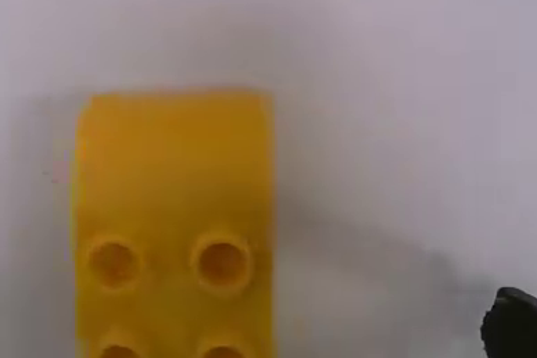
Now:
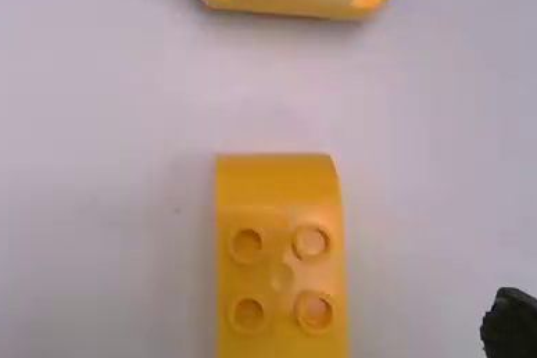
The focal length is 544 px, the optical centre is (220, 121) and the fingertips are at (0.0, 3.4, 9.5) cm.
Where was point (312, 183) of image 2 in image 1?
[226, 156]
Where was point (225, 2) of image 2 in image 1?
out of view
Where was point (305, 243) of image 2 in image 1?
[212, 255]
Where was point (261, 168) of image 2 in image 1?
[152, 128]
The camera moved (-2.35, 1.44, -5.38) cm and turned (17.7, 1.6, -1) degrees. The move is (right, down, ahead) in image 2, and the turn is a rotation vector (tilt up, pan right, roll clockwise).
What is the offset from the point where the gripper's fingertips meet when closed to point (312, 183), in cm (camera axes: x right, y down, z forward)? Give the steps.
Match in image 1: (226, 156)
Lens distortion: small
Without the rotation = (226, 156) rotated by (-17.7, -1.6, 1) degrees = (208, 334)
Shift in y = 334 - 183 = 151 px
Pixels from centre = 334 - 121 = 213 px
Depth = (focal length · move down - pixels from centre · move ahead) / shift = (544 · 1.44 - 213 · (-5.38)) / 151 = (783.36 - (-1145.94)) / 151 = 1929.3 / 151 = 12.8 cm
Right of the camera = (x - centre x) · depth / focal length = (312 - 220) · 12.8 / 544 = 2.2 cm
Down from the camera = (y - centre y) · depth / focal length = (183 - 121) · 12.8 / 544 = 1.5 cm
From the fingertips = (right, down, depth) - fingertips = (2.2, 1.5, 12.8) - (0.0, 3.4, 9.5) = (2.2, -1.9, 3.3) cm
Is that point where the fingertips would close? no
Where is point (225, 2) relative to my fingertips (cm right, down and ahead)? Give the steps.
Match in image 1: out of view, so can't triangulate
Estimated depth ≈ 14.7 cm
Right of the camera = (x - centre x) · depth / focal length = (225 - 220) · 14.7 / 544 = 0.1 cm
Down from the camera = (y - centre y) · depth / focal length = (2 - 121) · 14.7 / 544 = -3.2 cm
From the fingertips = (right, down, depth) - fingertips = (0.1, -3.2, 14.7) - (0.0, 3.4, 9.5) = (0.1, -6.6, 5.2) cm
Is that point where the fingertips would close? no
